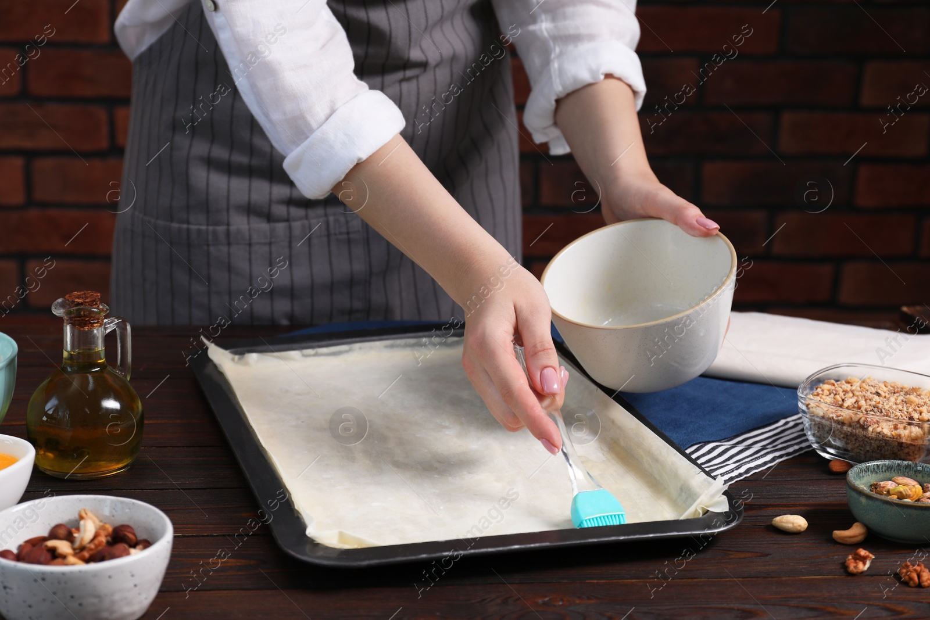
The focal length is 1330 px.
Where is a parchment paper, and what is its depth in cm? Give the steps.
Location: (440, 448)
Edges: (246, 415), (723, 497)
Size in pixels = √((723 - 246)² + (497 - 415)²) = 484 px
True size ≈ 38.3 cm
Distance from the camera = focal length × true size / size in pixels = 1330 × 38.3 / 484 = 105.2 cm
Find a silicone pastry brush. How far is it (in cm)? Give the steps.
Location: (582, 480)
Edges: (515, 345), (604, 523)
Size in pixels = √((604 - 515)² + (523 - 345)²) = 199 px
True size ≈ 14.1 cm
Distance from the camera = focal length × true size / size in pixels = 1330 × 14.1 / 199 = 94.2 cm
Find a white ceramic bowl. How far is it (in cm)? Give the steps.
Location: (643, 303)
Edges: (551, 303), (732, 301)
Size in pixels = √((732 - 551)² + (303 - 301)²) = 181 px
True size ≈ 15.6 cm
Distance from the camera = focal length × true size / size in pixels = 1330 × 15.6 / 181 = 114.6 cm
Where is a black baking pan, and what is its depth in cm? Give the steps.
Location: (407, 553)
Edges: (217, 419), (730, 527)
Size in pixels = √((730 - 217)² + (527 - 419)²) = 524 px
True size ≈ 35.9 cm
Distance from the camera = focal length × true size / size in pixels = 1330 × 35.9 / 524 = 91.1 cm
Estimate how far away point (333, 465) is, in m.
1.03
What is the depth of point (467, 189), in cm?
150.1
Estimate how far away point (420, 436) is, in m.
1.09
